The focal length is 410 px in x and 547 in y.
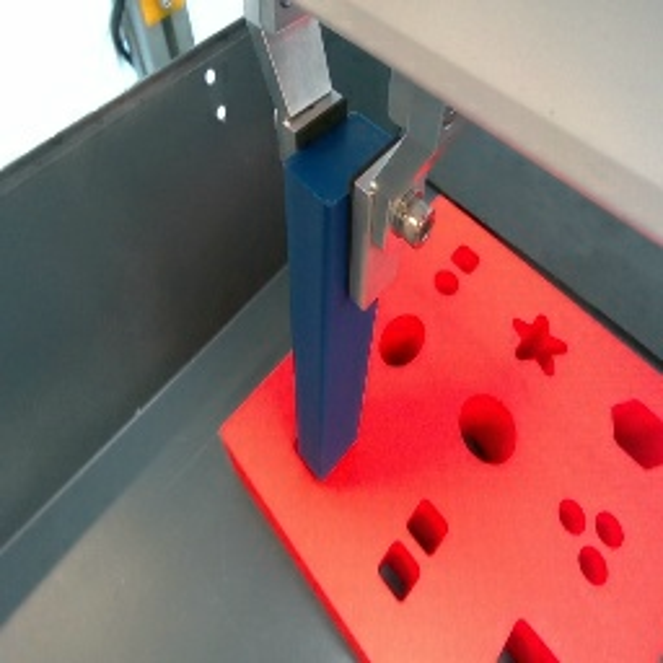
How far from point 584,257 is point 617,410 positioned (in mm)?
122

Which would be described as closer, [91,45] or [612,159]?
[612,159]

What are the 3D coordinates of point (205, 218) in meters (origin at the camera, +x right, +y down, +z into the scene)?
(-0.088, -0.063, 0.301)

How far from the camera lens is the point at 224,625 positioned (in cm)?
24.9

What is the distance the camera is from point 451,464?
24.1 cm

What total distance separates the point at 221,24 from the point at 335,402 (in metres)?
0.276

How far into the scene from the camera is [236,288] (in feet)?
1.116

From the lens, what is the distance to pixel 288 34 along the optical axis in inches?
4.49

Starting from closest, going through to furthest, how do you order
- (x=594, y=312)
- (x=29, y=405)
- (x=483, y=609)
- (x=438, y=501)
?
(x=483, y=609)
(x=438, y=501)
(x=29, y=405)
(x=594, y=312)

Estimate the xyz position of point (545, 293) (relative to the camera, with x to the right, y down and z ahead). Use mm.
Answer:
(162, -21, 295)

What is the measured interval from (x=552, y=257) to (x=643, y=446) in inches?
5.57

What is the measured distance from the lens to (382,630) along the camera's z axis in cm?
20.4

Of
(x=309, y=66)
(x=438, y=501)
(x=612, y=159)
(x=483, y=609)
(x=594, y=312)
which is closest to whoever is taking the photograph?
(x=612, y=159)

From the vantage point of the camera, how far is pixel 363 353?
184 mm

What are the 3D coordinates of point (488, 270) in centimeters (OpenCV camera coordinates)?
(12.4, -3.4, 30.4)

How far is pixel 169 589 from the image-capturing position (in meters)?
0.257

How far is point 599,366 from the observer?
26.9 cm

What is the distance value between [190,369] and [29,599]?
149mm

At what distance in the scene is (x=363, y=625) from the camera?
20.5 cm

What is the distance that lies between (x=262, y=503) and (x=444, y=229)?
20.8 centimetres

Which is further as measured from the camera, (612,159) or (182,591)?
(182,591)

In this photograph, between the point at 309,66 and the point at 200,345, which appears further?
the point at 200,345

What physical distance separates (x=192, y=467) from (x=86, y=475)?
0.076m
